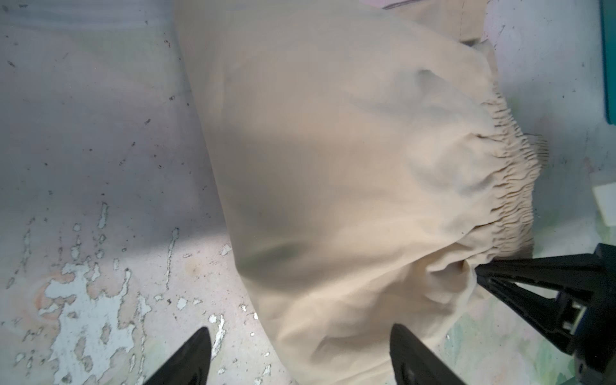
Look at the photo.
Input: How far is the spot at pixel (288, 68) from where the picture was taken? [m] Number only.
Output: 0.137
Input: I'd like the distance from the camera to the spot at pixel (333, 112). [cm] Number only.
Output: 13.3
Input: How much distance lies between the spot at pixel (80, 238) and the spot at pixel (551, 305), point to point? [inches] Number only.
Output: 13.2
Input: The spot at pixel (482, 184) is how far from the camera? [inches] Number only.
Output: 6.5
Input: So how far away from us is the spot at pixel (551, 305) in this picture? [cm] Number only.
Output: 15.8
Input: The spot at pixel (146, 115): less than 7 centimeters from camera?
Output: no
